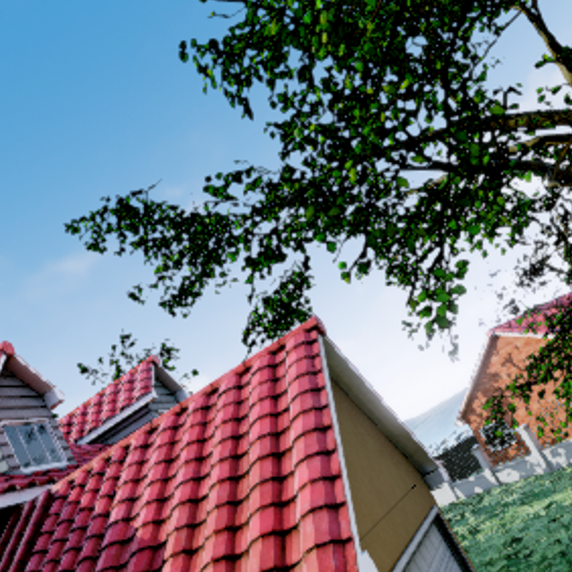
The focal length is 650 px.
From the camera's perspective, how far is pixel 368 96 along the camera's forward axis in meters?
8.97

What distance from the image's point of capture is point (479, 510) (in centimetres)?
2849

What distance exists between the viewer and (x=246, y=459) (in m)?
6.93

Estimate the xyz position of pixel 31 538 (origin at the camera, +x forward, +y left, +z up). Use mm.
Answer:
(8543, 3694, -3670)

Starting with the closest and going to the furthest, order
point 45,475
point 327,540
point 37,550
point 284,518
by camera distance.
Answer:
point 327,540 < point 284,518 < point 37,550 < point 45,475

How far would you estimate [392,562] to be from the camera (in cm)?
668

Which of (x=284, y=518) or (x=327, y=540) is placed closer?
(x=327, y=540)

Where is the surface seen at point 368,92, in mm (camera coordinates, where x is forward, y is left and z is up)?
(8472, -899, 2150)

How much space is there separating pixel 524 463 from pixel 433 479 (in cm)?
2191

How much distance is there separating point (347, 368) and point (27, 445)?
670 centimetres

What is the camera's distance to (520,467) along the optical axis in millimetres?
30660

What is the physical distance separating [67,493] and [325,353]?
4.38 m

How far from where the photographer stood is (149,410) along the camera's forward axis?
1683cm

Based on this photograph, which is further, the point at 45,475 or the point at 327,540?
the point at 45,475

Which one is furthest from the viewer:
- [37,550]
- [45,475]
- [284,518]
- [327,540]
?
[45,475]

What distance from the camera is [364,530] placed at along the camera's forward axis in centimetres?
647

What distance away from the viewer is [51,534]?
8324 millimetres

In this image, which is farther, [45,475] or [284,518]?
[45,475]

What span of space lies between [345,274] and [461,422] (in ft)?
107

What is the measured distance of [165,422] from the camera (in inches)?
349

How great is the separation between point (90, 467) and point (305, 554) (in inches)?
209

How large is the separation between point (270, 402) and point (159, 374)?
11373 millimetres

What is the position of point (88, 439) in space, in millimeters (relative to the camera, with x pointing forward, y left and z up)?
(17140, 5533, -4322)
